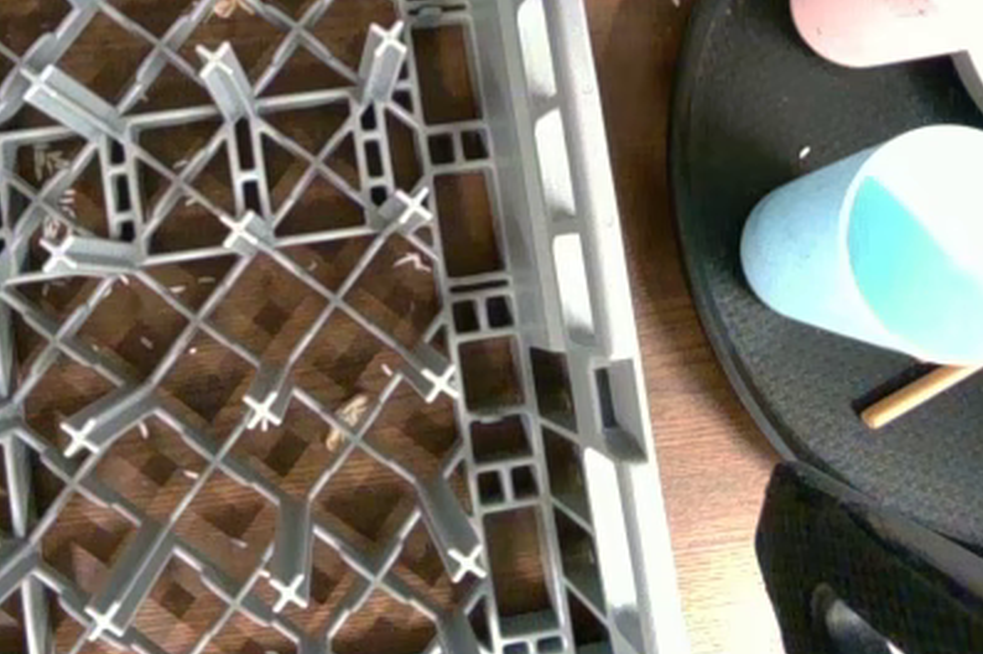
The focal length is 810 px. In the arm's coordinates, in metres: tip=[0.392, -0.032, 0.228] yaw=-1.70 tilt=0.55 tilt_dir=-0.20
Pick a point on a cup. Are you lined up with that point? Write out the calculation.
Cup: at (905, 246)
Going straight down, the gripper lands at: (346, 362)
Gap right in the picture ≈ 0.216 m
Gap up in the picture ≈ 0.048 m
Picture right, in the arm's axes = (cos(yaw), sin(yaw)) = (cos(-1.70), sin(-1.70)) = (-0.129, -0.992)
Picture up, in the arm's axes = (-sin(yaw), cos(yaw)) = (0.992, -0.129)
Move = gap right × picture right + gap up × picture up = 0.216 × (-0.129, -0.992) + 0.048 × (0.992, -0.129) = (0.020, -0.220) m
New position = tip + move = (0.392, -0.032) + (0.020, -0.220) = (0.412, -0.252) m
Length of the move = √(0.020² + (-0.220)²) = 0.221 m
Lined up (within 0.02 m)? 0.221 ≥ 0.02, so no
